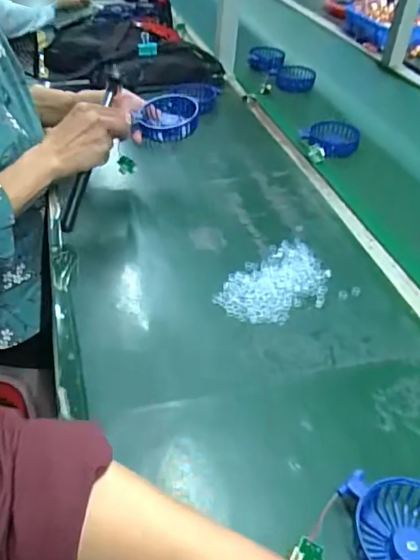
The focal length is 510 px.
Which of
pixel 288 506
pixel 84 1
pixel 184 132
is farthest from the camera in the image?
pixel 84 1

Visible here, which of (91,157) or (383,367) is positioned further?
(91,157)

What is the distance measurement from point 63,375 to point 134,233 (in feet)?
0.847

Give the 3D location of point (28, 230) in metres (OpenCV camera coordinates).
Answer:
(-0.282, -0.077, 0.769)

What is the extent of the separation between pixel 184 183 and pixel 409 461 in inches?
19.24

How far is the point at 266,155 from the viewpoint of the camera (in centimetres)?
87.3

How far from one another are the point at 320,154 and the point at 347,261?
267mm

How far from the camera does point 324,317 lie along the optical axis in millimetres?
603

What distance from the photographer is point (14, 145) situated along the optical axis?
2.179 ft

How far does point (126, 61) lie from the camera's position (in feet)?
3.421

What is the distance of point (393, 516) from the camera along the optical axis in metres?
0.435

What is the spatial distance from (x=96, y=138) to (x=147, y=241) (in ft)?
0.508

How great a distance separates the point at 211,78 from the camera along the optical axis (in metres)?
1.071

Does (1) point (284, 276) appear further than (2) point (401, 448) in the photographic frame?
Yes

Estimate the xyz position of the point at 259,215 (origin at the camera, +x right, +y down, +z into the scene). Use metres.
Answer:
(0.071, -0.095, 0.745)

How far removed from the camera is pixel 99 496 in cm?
35.2

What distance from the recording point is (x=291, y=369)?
0.541 metres

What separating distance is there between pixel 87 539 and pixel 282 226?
1.629ft

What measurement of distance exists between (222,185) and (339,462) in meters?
0.456

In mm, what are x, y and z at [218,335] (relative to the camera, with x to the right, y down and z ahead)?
(8, 62, 586)

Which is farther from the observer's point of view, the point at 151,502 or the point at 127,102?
the point at 127,102

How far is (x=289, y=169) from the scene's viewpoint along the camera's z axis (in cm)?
84.3

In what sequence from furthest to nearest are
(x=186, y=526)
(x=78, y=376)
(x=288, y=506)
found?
1. (x=78, y=376)
2. (x=288, y=506)
3. (x=186, y=526)
